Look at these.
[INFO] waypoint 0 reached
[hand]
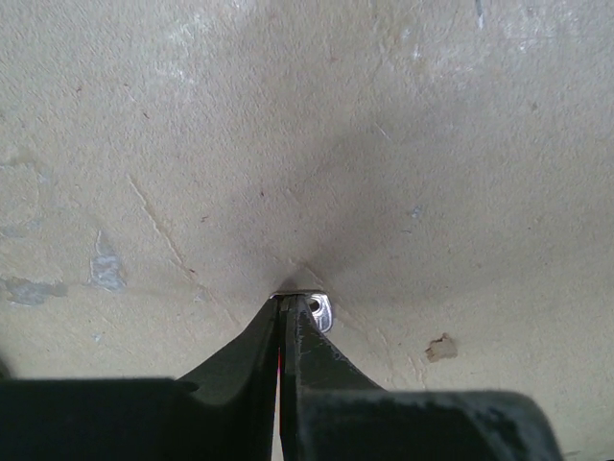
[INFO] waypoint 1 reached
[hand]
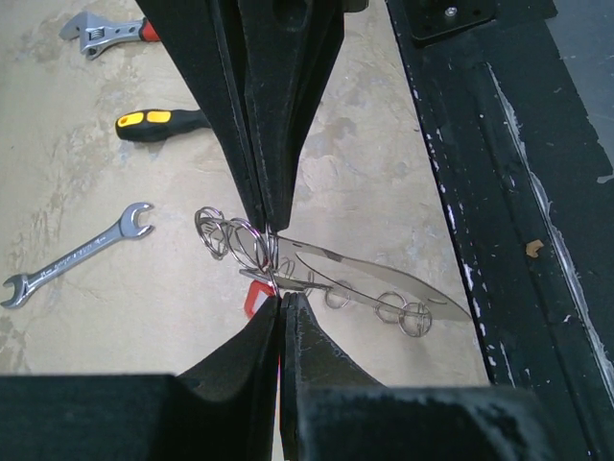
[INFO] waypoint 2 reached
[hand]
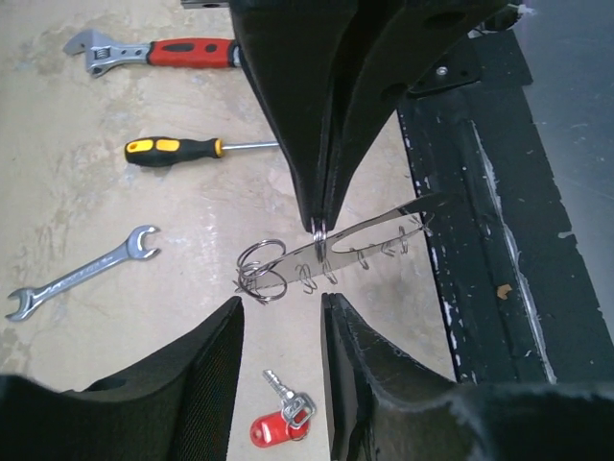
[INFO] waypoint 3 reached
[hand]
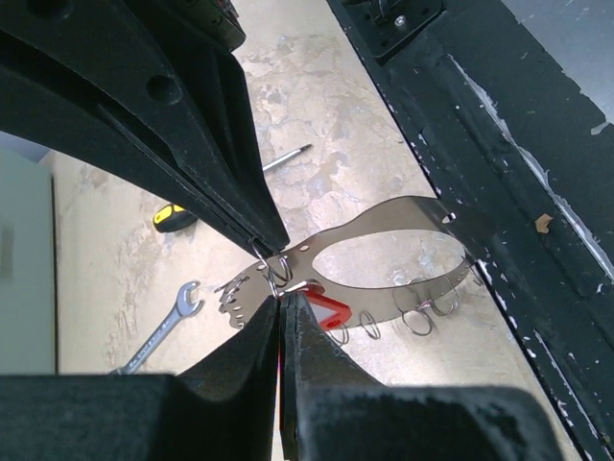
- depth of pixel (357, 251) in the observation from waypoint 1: 12.4 inches.
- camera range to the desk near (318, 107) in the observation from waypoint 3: 15.8 inches.
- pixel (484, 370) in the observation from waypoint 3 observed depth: 10.2 inches.
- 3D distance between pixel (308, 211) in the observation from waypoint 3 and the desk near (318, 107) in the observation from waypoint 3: 4.2 inches.
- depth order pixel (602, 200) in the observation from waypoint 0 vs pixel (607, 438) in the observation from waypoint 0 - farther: Pixel (607, 438) in the observation from waypoint 0.
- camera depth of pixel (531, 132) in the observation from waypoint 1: 11.9 inches.
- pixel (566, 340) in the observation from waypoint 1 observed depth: 10.0 inches.
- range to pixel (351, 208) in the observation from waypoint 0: 5.0 inches.
